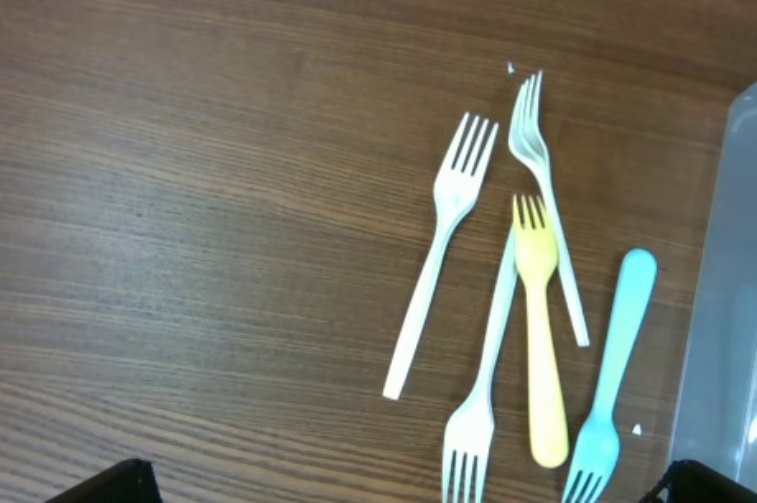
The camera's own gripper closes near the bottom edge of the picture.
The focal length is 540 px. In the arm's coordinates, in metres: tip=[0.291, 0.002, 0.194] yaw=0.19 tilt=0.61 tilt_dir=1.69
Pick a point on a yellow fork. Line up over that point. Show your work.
Yellow fork: pixel (534, 232)
Spot straight below the gripper: (391, 412)
Gap right in the picture ≈ 0.081 m
Gap up in the picture ≈ 0.106 m
Picture right, in the arm's axes = (cos(yaw), sin(yaw)) = (cos(0.19), sin(0.19)) = (0.982, 0.189)
Picture up, in the arm's axes = (-sin(yaw), cos(yaw)) = (-0.189, 0.982)
Move = gap right * picture right + gap up * picture up = 0.081 * (0.982, 0.189) + 0.106 * (-0.189, 0.982) = (0.060, 0.119) m
New position = tip + move = (0.291, 0.002) + (0.060, 0.119) = (0.351, 0.121) m
Distance to move = sqrt(0.060^2 + 0.119^2) = 0.133 m
Lined up to begin with (within 0.02 m)? 0.133 >= 0.02, so no
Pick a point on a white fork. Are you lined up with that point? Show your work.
White fork: pixel (459, 178)
Spot straight below the gripper: (391, 412)
Gap right in the picture ≈ 0.038 m
Gap up in the picture ≈ 0.137 m
Picture right, in the arm's axes = (cos(yaw), sin(yaw)) = (cos(0.19), sin(0.19)) = (0.982, 0.189)
Picture up, in the arm's axes = (-sin(yaw), cos(yaw)) = (-0.189, 0.982)
Move = gap right * picture right + gap up * picture up = 0.038 * (0.982, 0.189) + 0.137 * (-0.189, 0.982) = (0.011, 0.142) m
New position = tip + move = (0.291, 0.002) + (0.011, 0.142) = (0.302, 0.144) m
Distance to move = sqrt(0.011^2 + 0.142^2) = 0.142 m
Lined up (within 0.02 m)? 0.142 >= 0.02, so no
